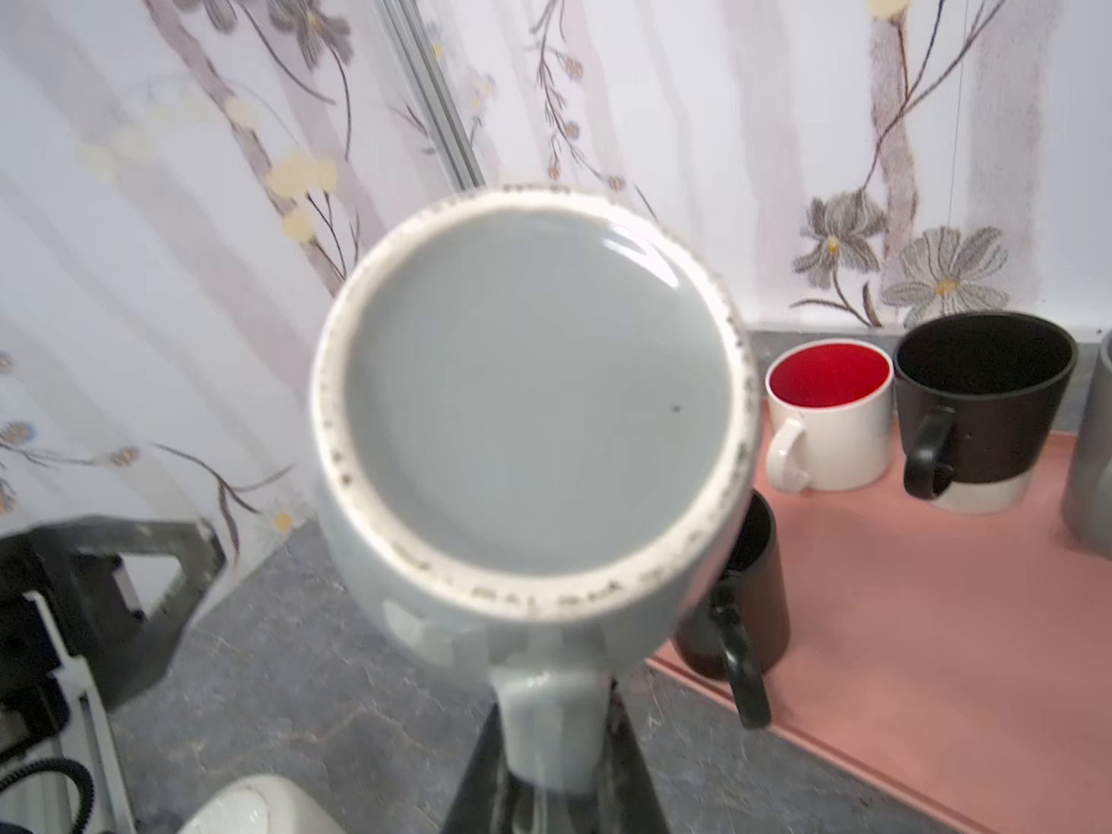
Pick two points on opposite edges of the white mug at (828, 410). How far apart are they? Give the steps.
Physical size ≈ 11.1 cm
Opposite edges: (828, 339), (830, 490)
Size in the image = √((830 − 828)² + (490 − 339)²) = 151 px
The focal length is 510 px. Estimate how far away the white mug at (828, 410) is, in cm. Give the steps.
Depth = focal length × physical size ÷ size in the image = 510 × 11.1 ÷ 151 = 37.5 cm
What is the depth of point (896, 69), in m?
0.439
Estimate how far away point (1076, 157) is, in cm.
40.3
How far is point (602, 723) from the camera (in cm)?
7.0
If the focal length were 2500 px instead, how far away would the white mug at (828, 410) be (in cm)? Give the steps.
Depth = focal length × physical size ÷ size in the image = 2500 × 11.1 ÷ 151 = 183.8 cm
